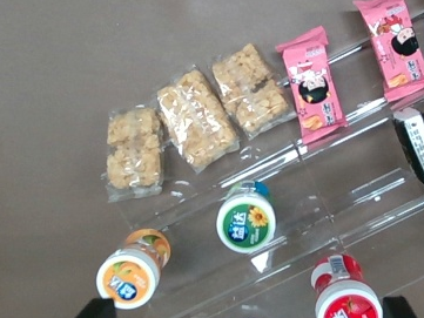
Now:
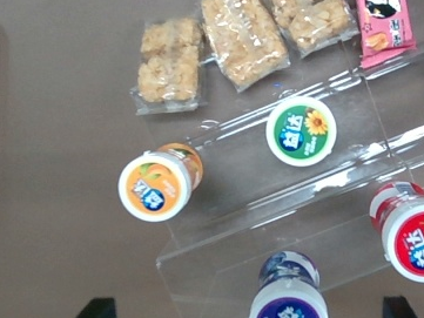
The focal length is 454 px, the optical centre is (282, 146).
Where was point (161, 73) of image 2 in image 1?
[127, 163]
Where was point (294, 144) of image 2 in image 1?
[241, 236]
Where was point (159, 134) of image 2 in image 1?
[130, 210]
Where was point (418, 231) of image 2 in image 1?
[341, 311]
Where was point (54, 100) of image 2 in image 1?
[34, 187]
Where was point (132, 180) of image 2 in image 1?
[107, 276]
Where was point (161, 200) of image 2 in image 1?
[134, 290]
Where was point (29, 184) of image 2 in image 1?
[18, 263]
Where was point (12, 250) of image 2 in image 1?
out of view
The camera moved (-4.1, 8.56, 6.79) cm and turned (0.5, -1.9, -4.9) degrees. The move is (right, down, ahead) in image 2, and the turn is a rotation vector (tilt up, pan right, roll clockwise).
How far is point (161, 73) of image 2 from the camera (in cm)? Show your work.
Match in image 1: (127, 163)
Lens distortion: small
Without the rotation = (127, 163) rotated by (-0.5, 1.9, 4.9) degrees = (143, 154)
Disparity in y = 154 - 73 = 81 px
Pixels from centre = 154 - 146 = 8 px
Depth = (focal length * move down - pixels from centre * move ahead) / disparity = (454 * 8.56 - 8 * 6.79) / 81 = (3886.24 - 54.32) / 81 = 3831.92 / 81 = 47.3 cm
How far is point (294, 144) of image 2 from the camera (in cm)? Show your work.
Match in image 1: (241, 236)
Lens distortion: small
Without the rotation = (241, 236) rotated by (-0.5, 1.9, 4.9) degrees = (248, 237)
Disparity in y = 237 - 144 = 93 px
Pixels from centre = 237 - 146 = 91 px
Depth = (focal length * move down - pixels from centre * move ahead) / disparity = (454 * 8.56 - 91 * 6.79) / 93 = (3886.24 - 617.89) / 93 = 3268.35 / 93 = 35.1 cm
